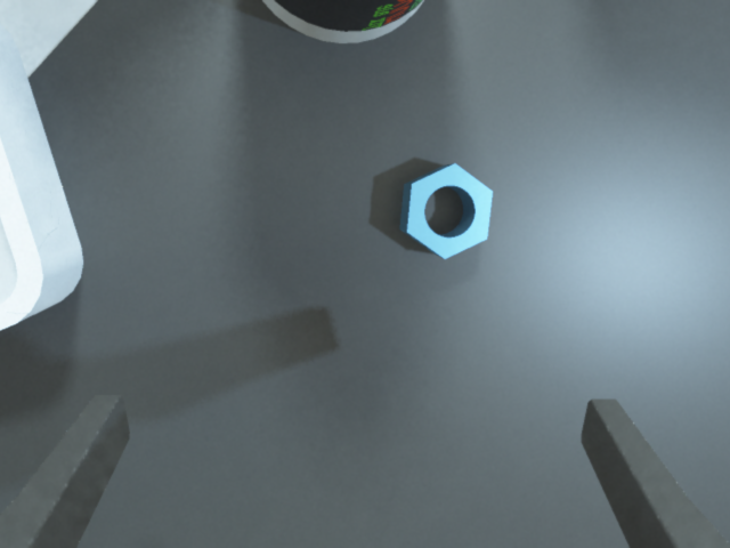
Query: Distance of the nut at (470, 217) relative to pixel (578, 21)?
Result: Approximately 2.9 in.
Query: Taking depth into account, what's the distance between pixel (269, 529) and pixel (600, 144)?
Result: Approximately 6.8 in.
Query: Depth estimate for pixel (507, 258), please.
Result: Approximately 8.3 in.
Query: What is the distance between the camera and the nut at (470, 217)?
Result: Approximately 7.7 in.
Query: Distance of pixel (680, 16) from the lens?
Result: Approximately 8.1 in.
